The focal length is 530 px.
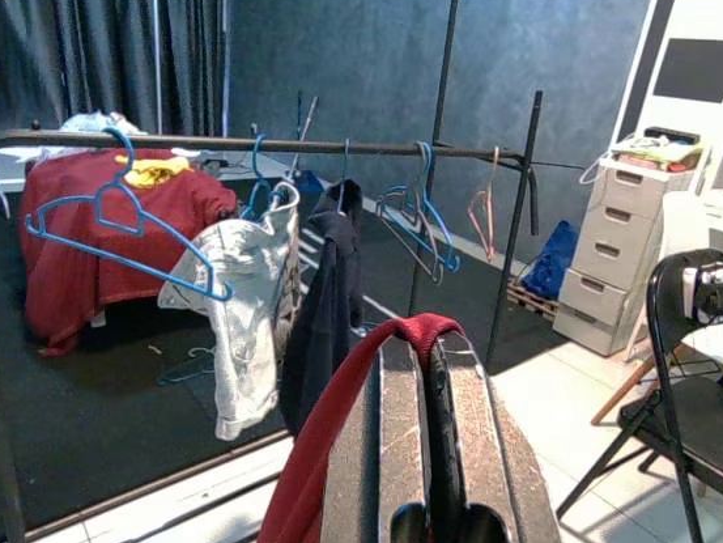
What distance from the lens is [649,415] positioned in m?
1.16

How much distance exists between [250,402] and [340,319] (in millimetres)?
181

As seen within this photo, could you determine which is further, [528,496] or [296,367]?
[296,367]

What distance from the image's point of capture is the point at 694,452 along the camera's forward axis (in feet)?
3.39

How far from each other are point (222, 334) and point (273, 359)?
104mm

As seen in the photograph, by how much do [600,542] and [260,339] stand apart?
1.07 m

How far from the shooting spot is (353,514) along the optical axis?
6.7 centimetres

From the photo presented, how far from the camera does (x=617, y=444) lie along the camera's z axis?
1.22 metres

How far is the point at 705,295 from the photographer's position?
1122 millimetres

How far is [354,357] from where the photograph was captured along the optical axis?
12.6cm

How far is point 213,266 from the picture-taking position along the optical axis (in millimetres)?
723

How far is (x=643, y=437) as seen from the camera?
1.11m

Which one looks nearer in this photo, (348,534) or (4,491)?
(348,534)

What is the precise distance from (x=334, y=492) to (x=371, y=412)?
0.045ft

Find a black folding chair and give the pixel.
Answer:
(722, 419)

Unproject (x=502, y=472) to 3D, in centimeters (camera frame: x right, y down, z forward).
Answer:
(1.9, 2.8, 7.2)

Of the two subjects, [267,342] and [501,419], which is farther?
[267,342]

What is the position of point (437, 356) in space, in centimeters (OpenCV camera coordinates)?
(1.3, 1.5, 9.3)
